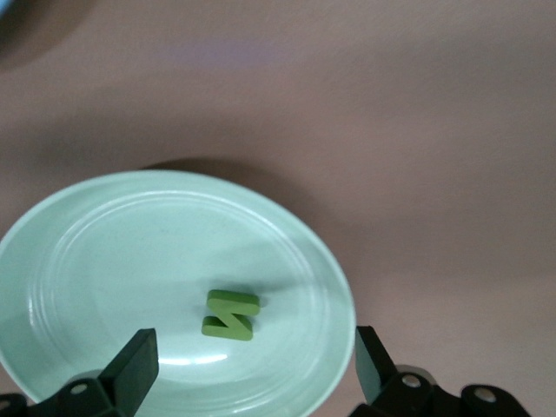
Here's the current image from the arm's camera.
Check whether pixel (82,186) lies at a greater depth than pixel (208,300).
no
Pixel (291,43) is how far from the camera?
It's roughly 151 millimeters from the lens.
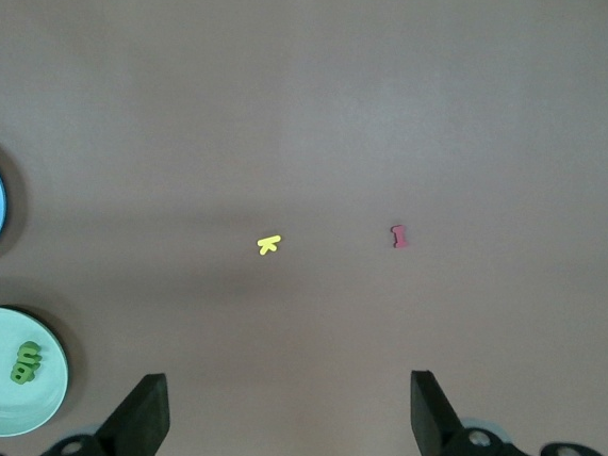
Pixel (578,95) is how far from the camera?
It's roughly 555 millimeters from the lens.
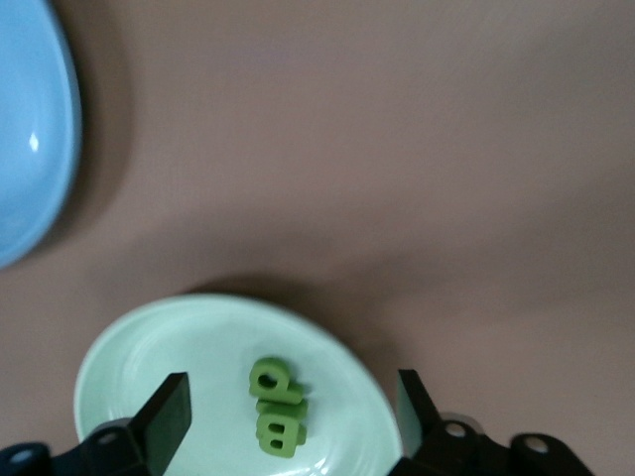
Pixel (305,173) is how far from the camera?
It's roughly 193 millimeters from the lens.
